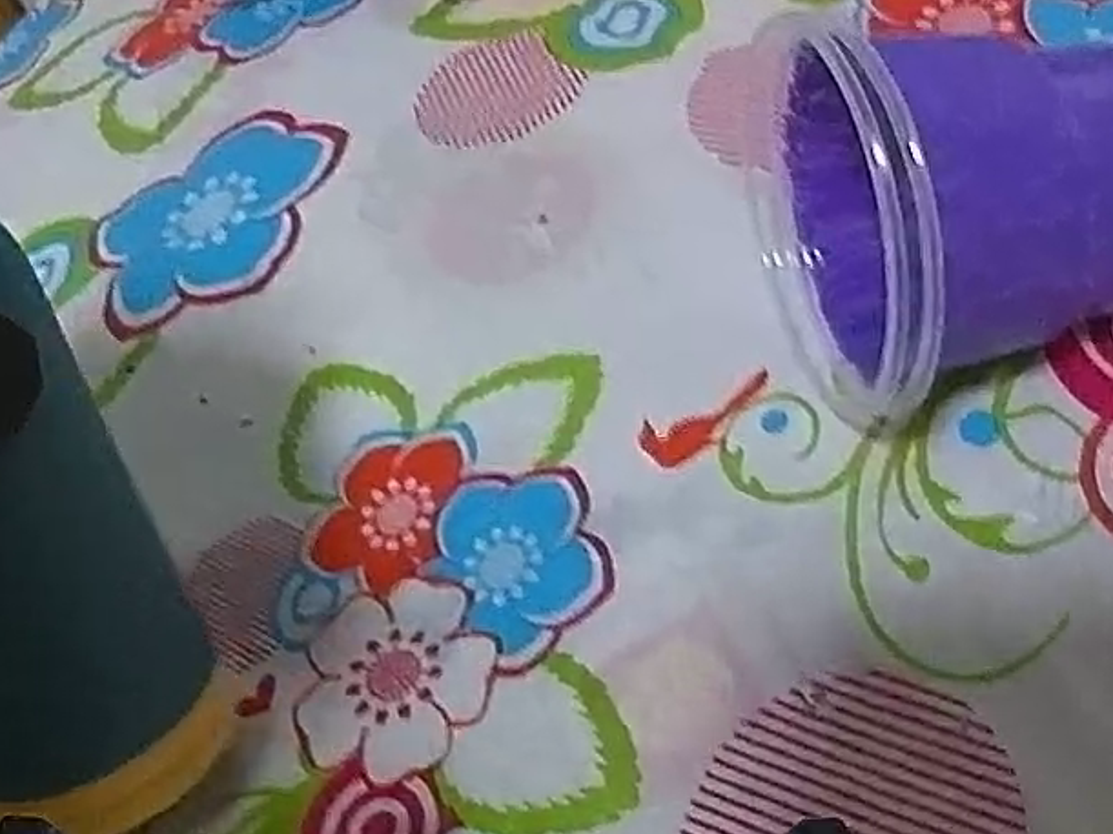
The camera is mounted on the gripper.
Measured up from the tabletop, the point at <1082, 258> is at 3.8 centimeters.
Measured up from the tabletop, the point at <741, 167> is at 0.0 centimeters.
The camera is 18.2 centimeters above the tabletop.
